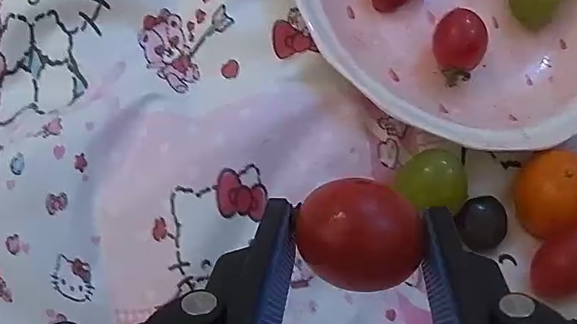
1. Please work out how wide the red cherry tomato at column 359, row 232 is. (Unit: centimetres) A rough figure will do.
About 3 centimetres.
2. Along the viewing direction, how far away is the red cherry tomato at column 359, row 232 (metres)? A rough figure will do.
Roughly 0.11 metres.
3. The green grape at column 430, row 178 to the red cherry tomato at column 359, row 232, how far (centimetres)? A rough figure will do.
Roughly 9 centimetres in a straight line.
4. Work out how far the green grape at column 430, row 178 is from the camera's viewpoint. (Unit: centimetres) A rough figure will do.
Looks like 19 centimetres.
